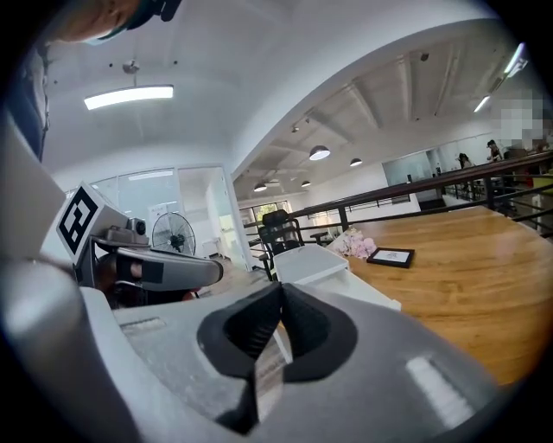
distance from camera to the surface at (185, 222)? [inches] 76 in
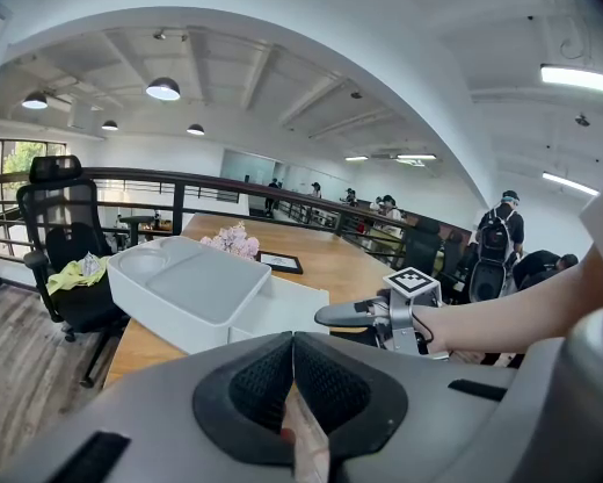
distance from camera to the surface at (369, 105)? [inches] 145 in
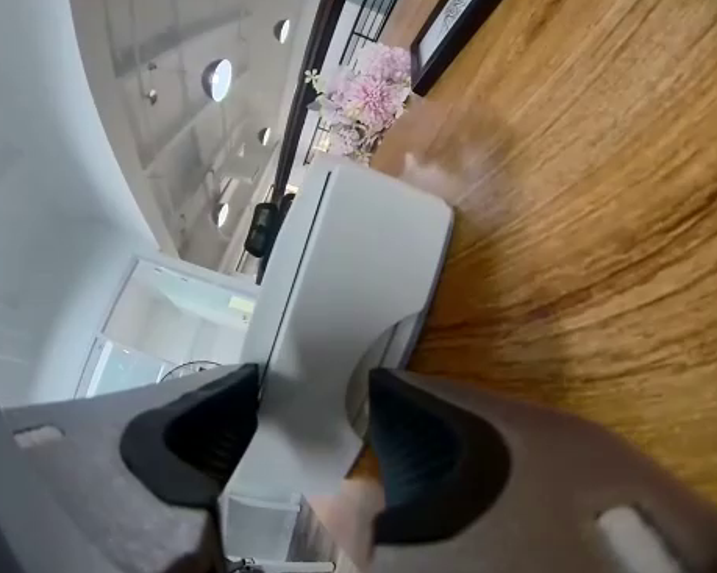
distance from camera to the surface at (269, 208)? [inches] 55 in
